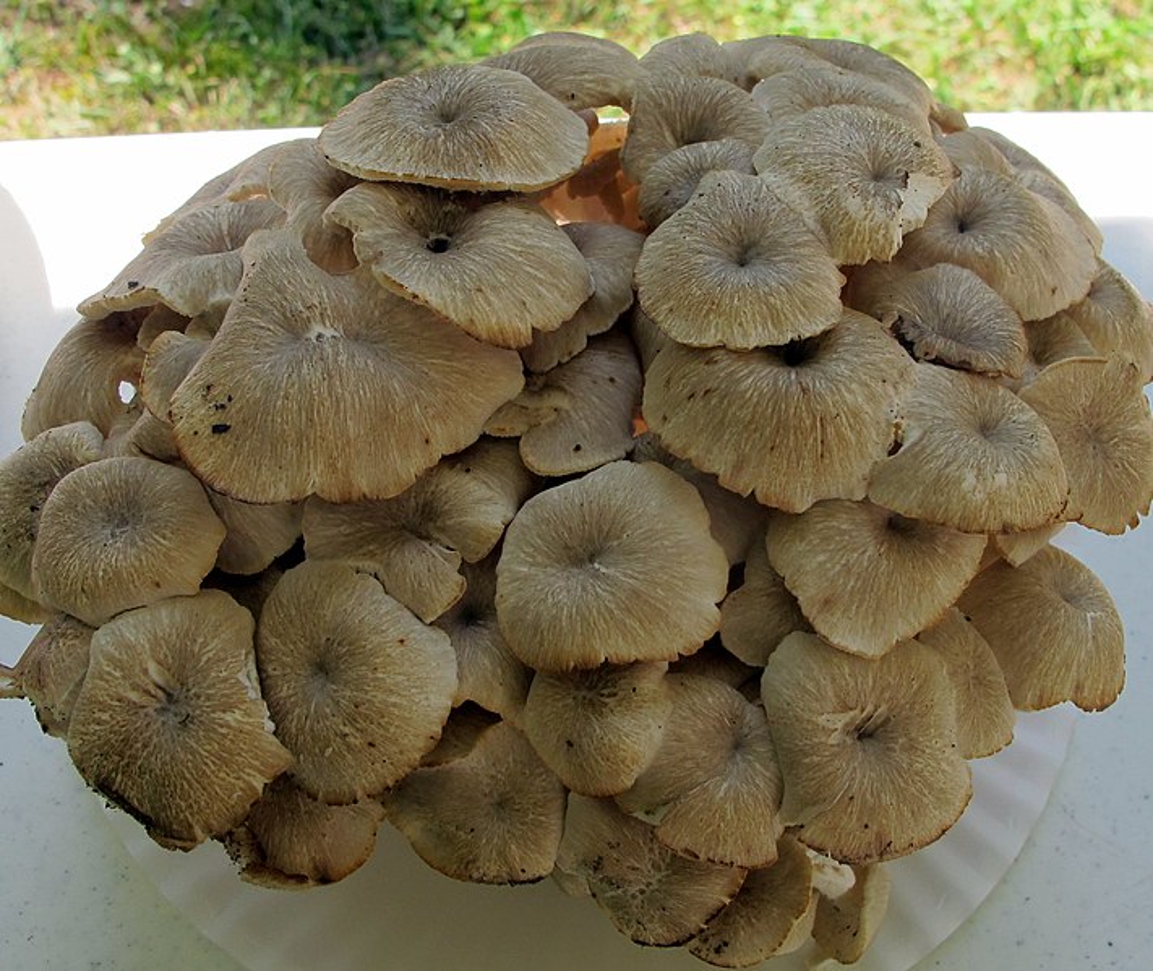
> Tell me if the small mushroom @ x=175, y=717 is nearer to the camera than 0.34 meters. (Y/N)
N
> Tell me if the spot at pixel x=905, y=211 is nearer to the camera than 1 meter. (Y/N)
Y
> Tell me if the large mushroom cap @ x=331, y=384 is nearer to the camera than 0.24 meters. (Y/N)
N
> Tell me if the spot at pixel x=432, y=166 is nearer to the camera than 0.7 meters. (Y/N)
Y
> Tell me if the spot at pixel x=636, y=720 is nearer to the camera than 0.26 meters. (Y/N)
N
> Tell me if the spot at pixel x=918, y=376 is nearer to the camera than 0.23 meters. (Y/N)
N
